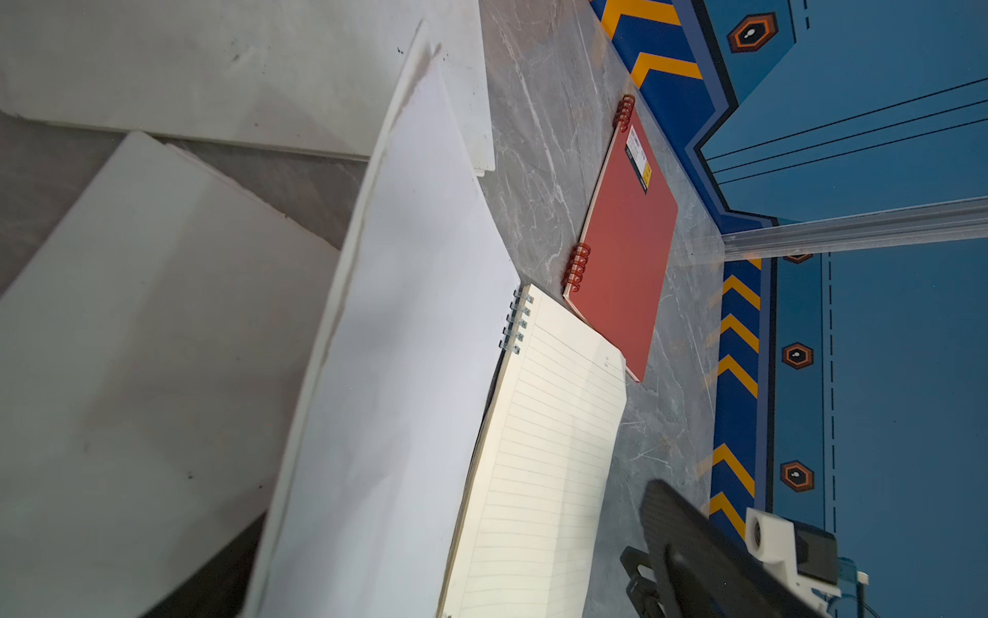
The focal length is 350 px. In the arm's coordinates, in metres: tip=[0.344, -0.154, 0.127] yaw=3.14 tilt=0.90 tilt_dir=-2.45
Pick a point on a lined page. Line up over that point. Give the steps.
Lined page: at (519, 569)
Where the gripper would land: (332, 420)
Offset right in the image ≈ 0.140 m
Offset up in the image ≈ -0.130 m
Image right, in the arm's axes = (cos(yaw), sin(yaw)) = (cos(3.14), sin(3.14)) = (-1.000, 0.002)
Image up, in the arm's axes = (-sin(yaw), cos(yaw)) = (-0.002, -1.000)
Move = offset right * image right + offset up * image up = 0.140 * (-1.000, 0.002) + (-0.130) * (-0.002, -1.000) = (-0.140, 0.130) m
Target = tip + move = (0.344, -0.154) + (-0.140, 0.130) = (0.204, -0.024) m
Distance to move = sqrt((-0.140)^2 + 0.130^2) = 0.191 m
Lined up already (within 0.02 m)? 0.191 >= 0.02, so no
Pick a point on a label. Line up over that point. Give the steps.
Label: at (636, 153)
Where the gripper would land: (332, 420)
Offset right in the image ≈ 0.351 m
Offset up in the image ≈ 0.239 m
Image right, in the arm's axes = (cos(yaw), sin(yaw)) = (cos(3.14), sin(3.14)) = (-1.000, 0.002)
Image up, in the arm's axes = (-sin(yaw), cos(yaw)) = (-0.002, -1.000)
Move = offset right * image right + offset up * image up = 0.351 * (-1.000, 0.002) + 0.239 * (-0.002, -1.000) = (-0.351, -0.238) m
Target = tip + move = (0.344, -0.154) + (-0.351, -0.238) = (-0.007, -0.392) m
Distance to move = sqrt((-0.351)^2 + (-0.238)^2) = 0.424 m
Lined up already (within 0.02 m)? 0.424 >= 0.02, so no
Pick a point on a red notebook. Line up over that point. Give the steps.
Red notebook: at (615, 273)
Where the gripper would land: (332, 420)
Offset right in the image ≈ 0.298 m
Offset up in the image ≈ 0.096 m
Image right, in the arm's axes = (cos(yaw), sin(yaw)) = (cos(3.14), sin(3.14)) = (-1.000, 0.002)
Image up, in the arm's axes = (-sin(yaw), cos(yaw)) = (-0.002, -1.000)
Move = offset right * image right + offset up * image up = 0.298 * (-1.000, 0.002) + 0.096 * (-0.002, -1.000) = (-0.298, -0.095) m
Target = tip + move = (0.344, -0.154) + (-0.298, -0.095) = (0.046, -0.249) m
Distance to move = sqrt((-0.298)^2 + (-0.095)^2) = 0.313 m
Lined up already (within 0.02 m)? 0.313 >= 0.02, so no
